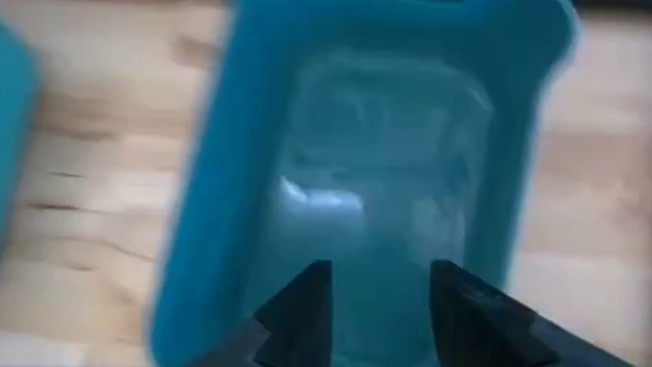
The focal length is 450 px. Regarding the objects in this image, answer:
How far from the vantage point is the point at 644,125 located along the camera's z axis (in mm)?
236

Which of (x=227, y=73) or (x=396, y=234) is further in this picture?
(x=396, y=234)

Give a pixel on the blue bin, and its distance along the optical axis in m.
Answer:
(371, 161), 0.252 m

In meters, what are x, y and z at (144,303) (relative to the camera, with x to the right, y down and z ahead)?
(-0.107, 0.071, 0.260)

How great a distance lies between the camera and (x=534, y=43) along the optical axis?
19.9 cm

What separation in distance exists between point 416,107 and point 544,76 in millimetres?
73

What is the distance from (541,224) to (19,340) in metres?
0.31

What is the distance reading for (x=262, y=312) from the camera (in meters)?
0.08

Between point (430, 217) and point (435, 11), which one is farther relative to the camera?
point (430, 217)

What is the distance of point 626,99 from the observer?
240 millimetres

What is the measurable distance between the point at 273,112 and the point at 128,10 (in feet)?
0.42

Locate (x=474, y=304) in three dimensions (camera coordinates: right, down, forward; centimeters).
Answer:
(2.6, 2.2, 7.7)

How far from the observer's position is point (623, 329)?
0.723 ft

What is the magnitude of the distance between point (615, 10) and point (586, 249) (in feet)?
0.44

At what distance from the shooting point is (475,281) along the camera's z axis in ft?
0.29

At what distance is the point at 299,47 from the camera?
0.825 feet

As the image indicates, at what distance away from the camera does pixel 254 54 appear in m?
0.22

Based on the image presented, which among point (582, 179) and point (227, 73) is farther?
point (582, 179)
